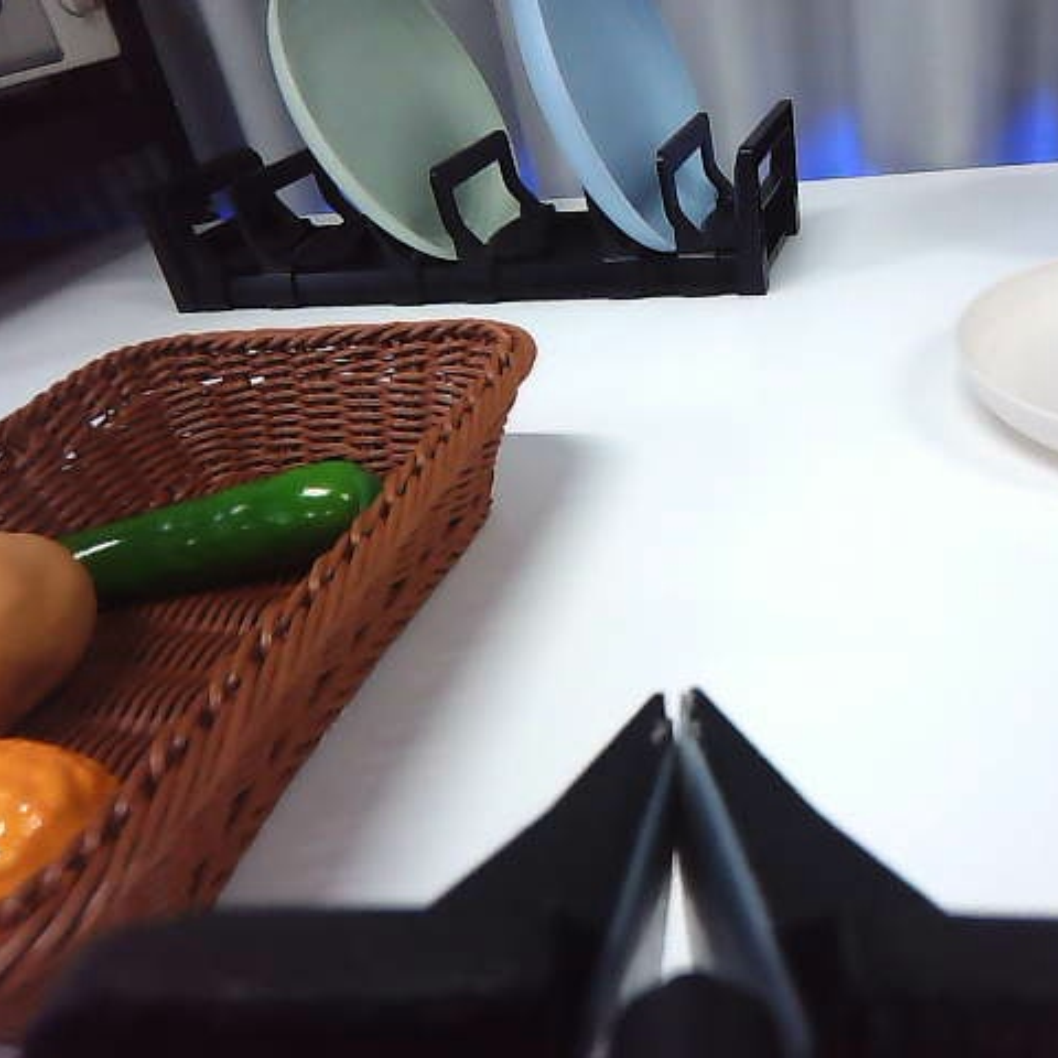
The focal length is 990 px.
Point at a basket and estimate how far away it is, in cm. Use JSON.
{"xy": [333, 574], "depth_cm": 26.2}
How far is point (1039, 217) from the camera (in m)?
0.613
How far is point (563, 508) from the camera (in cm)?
39.6
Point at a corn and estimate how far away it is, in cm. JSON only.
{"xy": [12, 818], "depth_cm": 21.1}
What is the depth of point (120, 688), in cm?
30.9
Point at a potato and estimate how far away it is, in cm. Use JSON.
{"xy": [12, 629], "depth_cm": 27.2}
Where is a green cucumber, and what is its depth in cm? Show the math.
Location: (232, 532)
Edges: (216, 492), (243, 583)
Apparent span = √((243 − 216)² + (583 − 492)²) = 95 px
Physical span ≈ 3.2 cm
Distance = focal length × physical span / apparent span = 990 × 3.2 / 95 = 33.3 cm
